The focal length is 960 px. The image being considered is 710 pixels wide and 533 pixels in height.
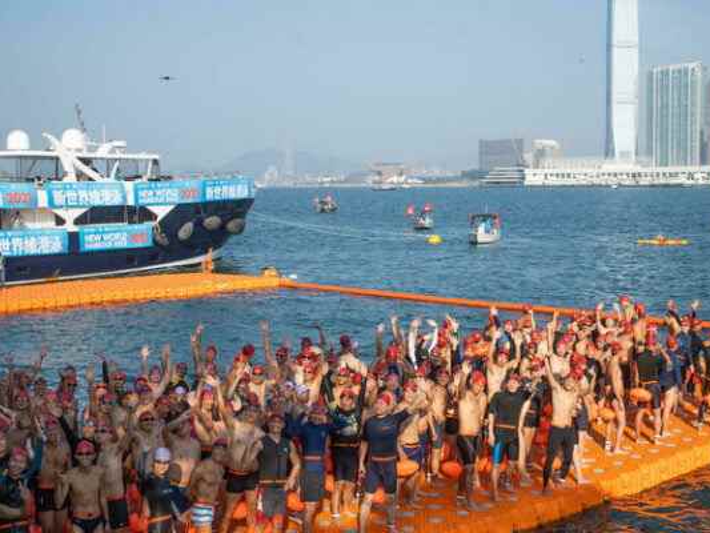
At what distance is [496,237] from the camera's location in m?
66.1

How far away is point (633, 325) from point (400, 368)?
4215 mm

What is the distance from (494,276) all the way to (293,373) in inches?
1365

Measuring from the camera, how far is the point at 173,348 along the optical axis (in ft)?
86.1

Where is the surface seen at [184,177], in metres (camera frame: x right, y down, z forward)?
(-7.29, -3.80, 41.41)

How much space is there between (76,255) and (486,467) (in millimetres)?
27959

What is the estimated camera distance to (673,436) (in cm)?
1529

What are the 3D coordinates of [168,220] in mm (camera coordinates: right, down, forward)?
(-7914, -1953, 41125)

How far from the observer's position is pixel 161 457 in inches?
377

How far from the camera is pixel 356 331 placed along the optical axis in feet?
97.1

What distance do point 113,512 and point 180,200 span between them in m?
31.7

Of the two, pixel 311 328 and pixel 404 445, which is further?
pixel 311 328

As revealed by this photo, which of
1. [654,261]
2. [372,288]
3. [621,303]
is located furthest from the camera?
[654,261]

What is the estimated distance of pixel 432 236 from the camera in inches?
2835

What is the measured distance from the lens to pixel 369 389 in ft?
39.3

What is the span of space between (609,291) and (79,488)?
35120 mm

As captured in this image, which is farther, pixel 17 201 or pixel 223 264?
pixel 223 264

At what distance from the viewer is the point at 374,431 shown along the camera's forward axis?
1073cm

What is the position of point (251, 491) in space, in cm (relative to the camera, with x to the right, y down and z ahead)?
(-113, 246, 1055)

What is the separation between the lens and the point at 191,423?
36.3 ft

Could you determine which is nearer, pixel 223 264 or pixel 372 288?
pixel 372 288

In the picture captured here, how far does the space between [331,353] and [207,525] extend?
213 inches

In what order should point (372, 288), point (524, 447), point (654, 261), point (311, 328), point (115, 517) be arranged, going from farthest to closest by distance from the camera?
point (654, 261), point (372, 288), point (311, 328), point (524, 447), point (115, 517)
